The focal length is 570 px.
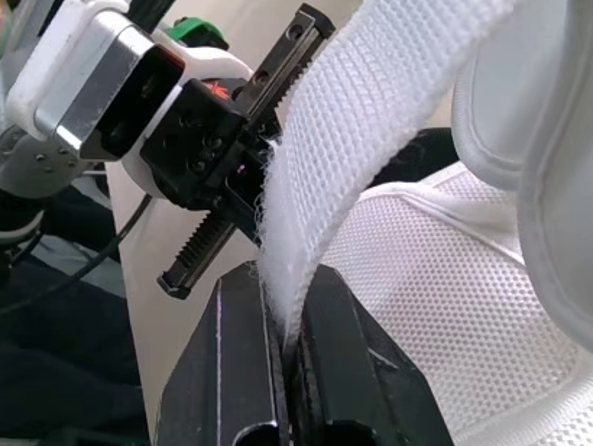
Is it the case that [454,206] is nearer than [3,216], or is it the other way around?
[454,206]

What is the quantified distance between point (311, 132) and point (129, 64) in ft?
0.395

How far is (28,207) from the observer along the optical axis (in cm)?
29.6

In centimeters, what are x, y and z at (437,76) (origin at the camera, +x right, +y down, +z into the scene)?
(1.5, -1.5, 6.2)

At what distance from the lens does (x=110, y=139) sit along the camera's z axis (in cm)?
18.8

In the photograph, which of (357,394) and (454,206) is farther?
(454,206)

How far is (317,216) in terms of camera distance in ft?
0.221

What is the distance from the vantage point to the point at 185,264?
223 mm

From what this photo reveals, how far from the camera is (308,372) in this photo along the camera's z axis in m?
0.067

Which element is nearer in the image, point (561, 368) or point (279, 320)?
point (279, 320)

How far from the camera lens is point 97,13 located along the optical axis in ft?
0.574

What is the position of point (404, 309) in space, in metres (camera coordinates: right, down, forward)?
(0.027, 0.022, 0.146)

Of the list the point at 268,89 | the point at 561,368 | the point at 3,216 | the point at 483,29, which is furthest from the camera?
the point at 3,216

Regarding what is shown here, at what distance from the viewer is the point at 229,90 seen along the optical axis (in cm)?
19.8

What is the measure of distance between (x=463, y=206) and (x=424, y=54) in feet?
0.299

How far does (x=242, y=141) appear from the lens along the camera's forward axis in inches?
7.41

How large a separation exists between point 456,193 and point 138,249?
0.214m

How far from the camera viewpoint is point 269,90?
7.42 inches

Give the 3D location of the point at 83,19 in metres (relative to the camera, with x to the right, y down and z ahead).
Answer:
(-0.068, -0.065, 0.174)

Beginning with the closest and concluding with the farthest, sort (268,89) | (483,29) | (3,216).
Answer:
(483,29)
(268,89)
(3,216)

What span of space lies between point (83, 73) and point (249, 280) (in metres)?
0.129
